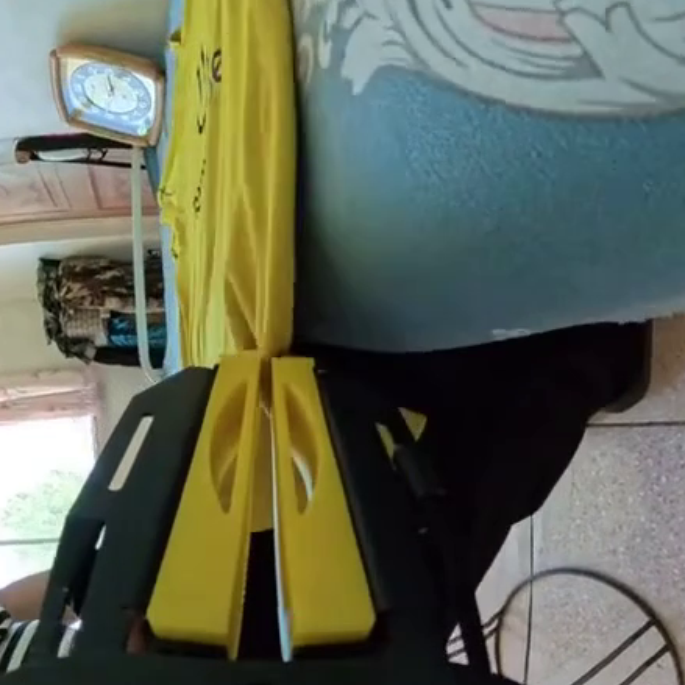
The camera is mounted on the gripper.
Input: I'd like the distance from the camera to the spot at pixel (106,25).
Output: It's about 95cm away.
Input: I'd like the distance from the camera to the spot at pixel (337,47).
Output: It's about 17cm away.
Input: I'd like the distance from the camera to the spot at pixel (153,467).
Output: It's about 8cm away.
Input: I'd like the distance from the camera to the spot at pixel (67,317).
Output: It's about 231cm away.
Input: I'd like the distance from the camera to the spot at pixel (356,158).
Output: It's about 17cm away.
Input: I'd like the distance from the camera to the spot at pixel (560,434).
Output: It's about 41cm away.
